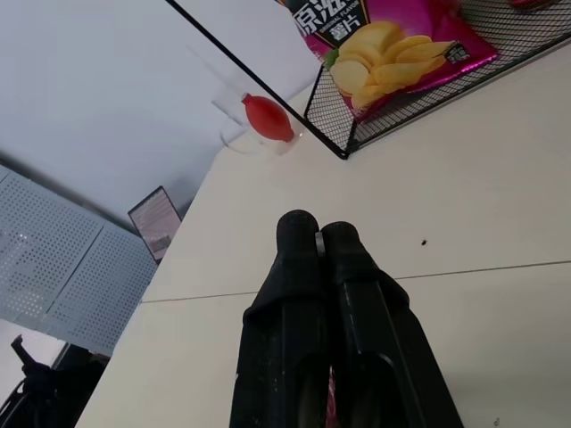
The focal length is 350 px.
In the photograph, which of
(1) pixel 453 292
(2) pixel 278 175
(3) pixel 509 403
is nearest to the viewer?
(3) pixel 509 403

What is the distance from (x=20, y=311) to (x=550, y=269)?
1584mm

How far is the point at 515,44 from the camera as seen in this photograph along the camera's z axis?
275 millimetres

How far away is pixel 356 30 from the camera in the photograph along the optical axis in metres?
0.288

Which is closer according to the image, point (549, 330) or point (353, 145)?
point (549, 330)

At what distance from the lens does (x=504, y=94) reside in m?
0.260

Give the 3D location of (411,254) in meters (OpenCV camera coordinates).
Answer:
(0.090, 0.028, 0.242)

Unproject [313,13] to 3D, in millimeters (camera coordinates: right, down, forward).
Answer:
(27, -169, 293)

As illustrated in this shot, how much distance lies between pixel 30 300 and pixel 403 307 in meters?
1.585

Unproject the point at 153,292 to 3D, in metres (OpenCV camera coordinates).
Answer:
(-0.242, 0.148, 0.654)

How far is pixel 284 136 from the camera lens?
1.703 feet

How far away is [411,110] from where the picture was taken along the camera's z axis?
0.331m

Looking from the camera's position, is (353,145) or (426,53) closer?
(426,53)

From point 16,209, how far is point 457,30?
153.9 centimetres

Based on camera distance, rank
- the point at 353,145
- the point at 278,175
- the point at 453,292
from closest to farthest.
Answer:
1. the point at 453,292
2. the point at 353,145
3. the point at 278,175

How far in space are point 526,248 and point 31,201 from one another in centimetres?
159.0

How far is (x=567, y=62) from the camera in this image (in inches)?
9.16

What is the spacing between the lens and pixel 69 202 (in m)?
1.413

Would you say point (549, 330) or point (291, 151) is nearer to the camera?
point (549, 330)

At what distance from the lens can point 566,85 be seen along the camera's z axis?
224mm

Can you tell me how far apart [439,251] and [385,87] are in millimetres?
171

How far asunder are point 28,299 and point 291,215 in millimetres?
1552

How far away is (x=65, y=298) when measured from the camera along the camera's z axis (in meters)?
1.354
